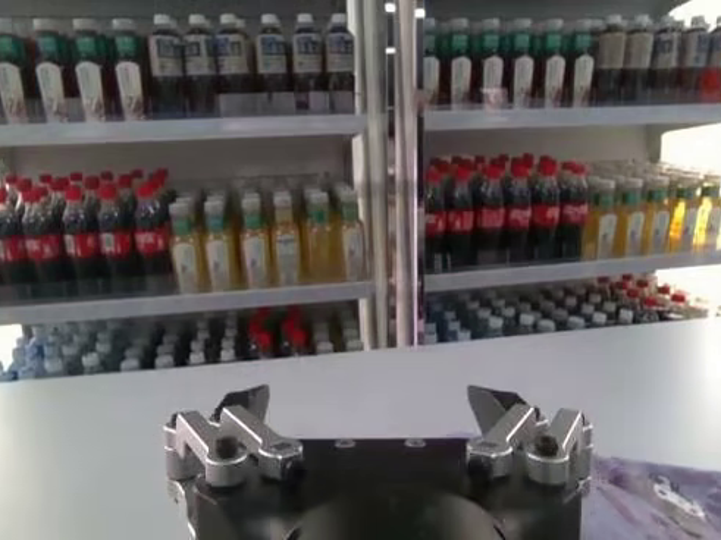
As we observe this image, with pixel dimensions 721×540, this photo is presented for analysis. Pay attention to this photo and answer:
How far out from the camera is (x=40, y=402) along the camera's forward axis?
469 millimetres

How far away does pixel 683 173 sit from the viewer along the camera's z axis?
4.243 ft

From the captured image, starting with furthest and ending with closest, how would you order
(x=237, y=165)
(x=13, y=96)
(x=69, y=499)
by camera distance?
(x=237, y=165) > (x=13, y=96) > (x=69, y=499)

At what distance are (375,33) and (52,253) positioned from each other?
32.28 inches

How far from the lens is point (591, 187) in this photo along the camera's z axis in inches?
46.93

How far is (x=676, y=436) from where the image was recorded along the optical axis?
41.5 cm

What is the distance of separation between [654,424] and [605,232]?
87.0 centimetres

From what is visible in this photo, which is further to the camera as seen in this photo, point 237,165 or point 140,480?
point 237,165

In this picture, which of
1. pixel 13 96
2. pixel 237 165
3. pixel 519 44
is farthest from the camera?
pixel 237 165

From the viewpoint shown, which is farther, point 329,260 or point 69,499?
point 329,260

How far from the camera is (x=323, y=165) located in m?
1.37

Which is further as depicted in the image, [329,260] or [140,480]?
[329,260]

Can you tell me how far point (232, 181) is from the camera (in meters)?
1.27

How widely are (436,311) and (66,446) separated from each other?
3.429 ft

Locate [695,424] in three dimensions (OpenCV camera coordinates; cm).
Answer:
(29.6, 13.7, 43.1)

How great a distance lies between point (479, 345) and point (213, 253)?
0.66 meters

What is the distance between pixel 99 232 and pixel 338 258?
0.51 metres

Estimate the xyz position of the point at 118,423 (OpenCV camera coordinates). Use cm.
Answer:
(-22.5, 14.2, 43.7)

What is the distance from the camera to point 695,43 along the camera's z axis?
1.17 meters

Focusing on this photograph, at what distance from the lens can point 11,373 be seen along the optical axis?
3.470 feet

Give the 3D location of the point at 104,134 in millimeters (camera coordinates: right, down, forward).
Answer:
(-513, -272, 948)

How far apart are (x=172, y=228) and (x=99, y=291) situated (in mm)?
211

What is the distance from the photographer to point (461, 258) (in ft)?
3.80
